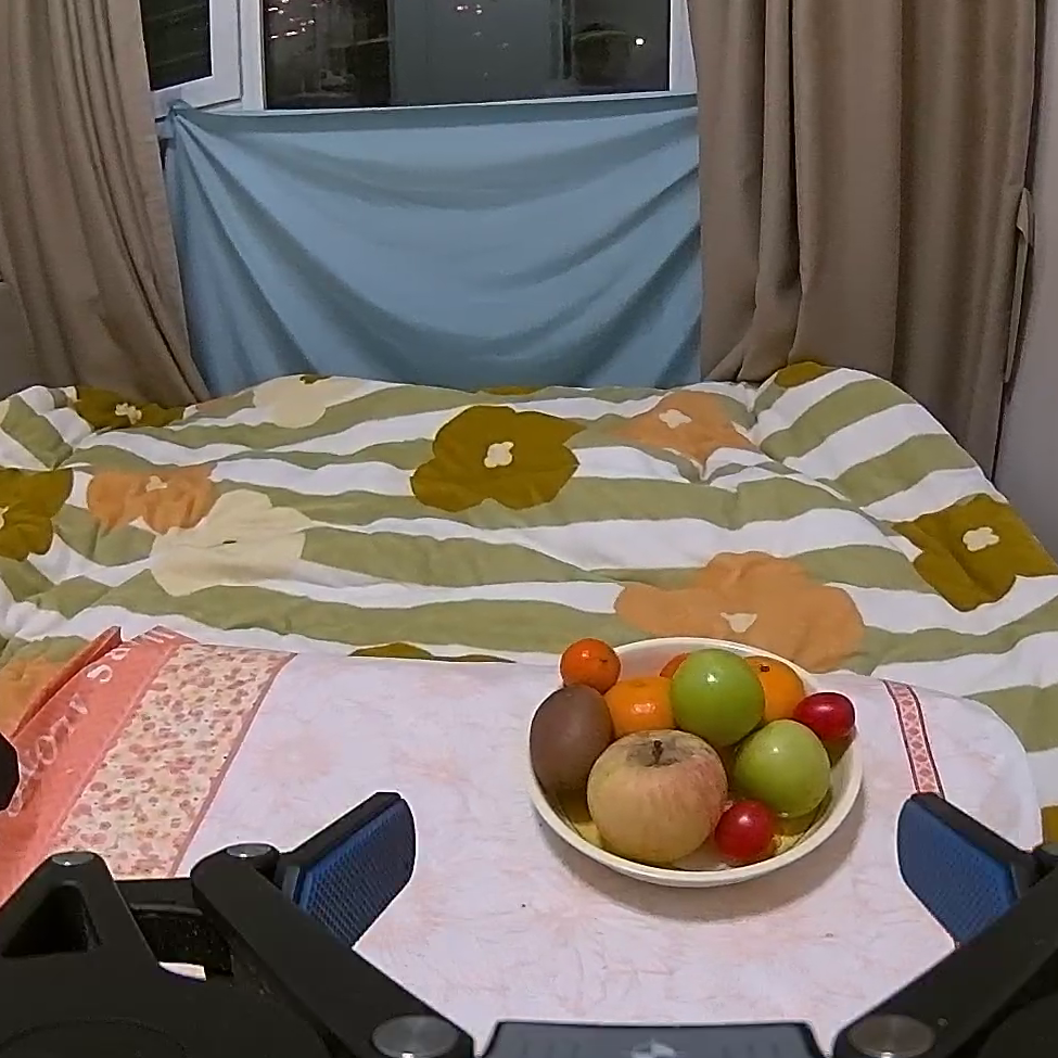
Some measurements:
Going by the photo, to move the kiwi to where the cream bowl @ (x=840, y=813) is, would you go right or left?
right
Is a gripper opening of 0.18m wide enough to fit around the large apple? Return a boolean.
true
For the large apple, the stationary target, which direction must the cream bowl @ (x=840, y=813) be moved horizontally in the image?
left
